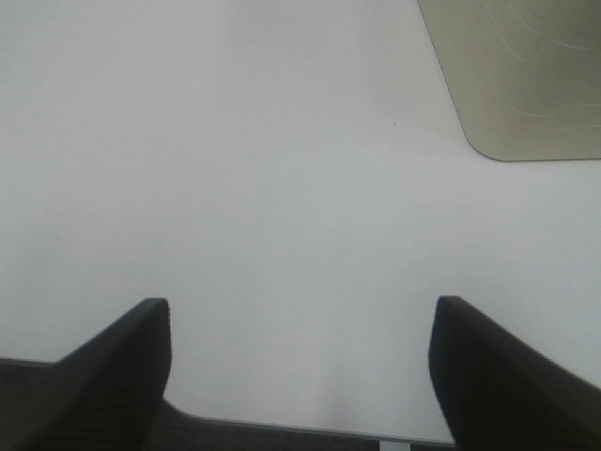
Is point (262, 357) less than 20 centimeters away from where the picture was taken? No
